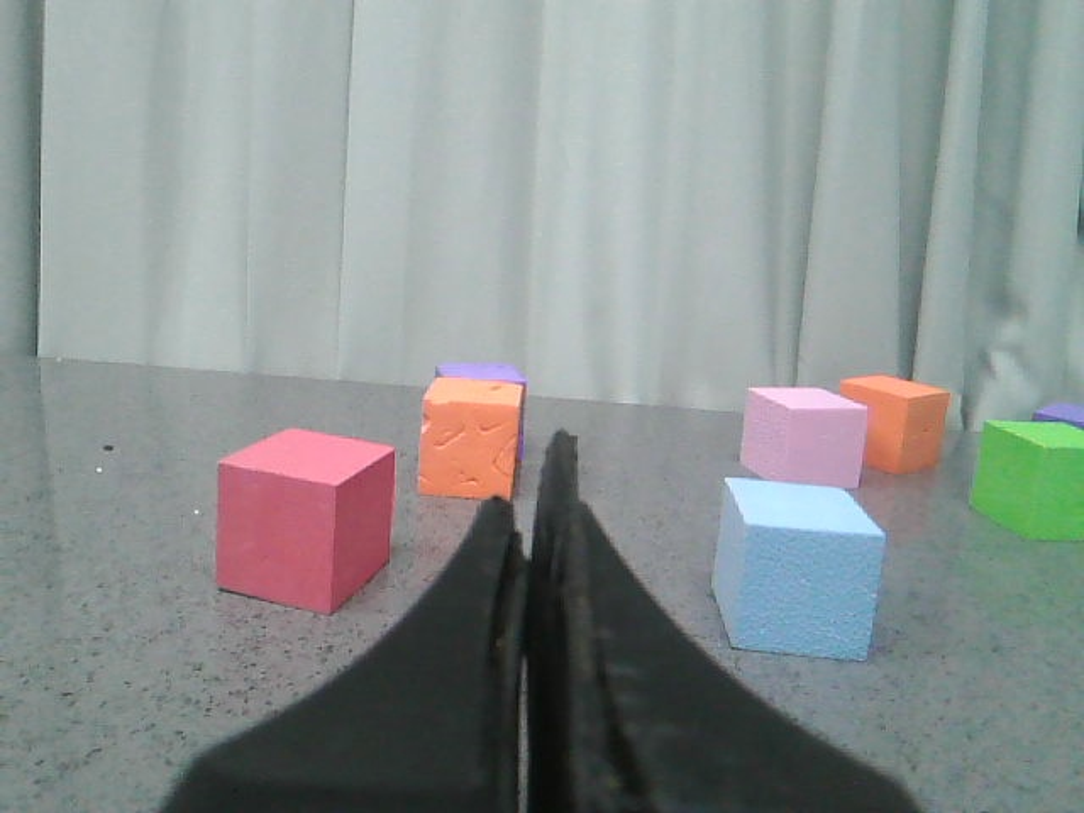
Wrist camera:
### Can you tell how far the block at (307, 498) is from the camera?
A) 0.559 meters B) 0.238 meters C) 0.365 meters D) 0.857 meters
C

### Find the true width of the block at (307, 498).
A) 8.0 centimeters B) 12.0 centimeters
A

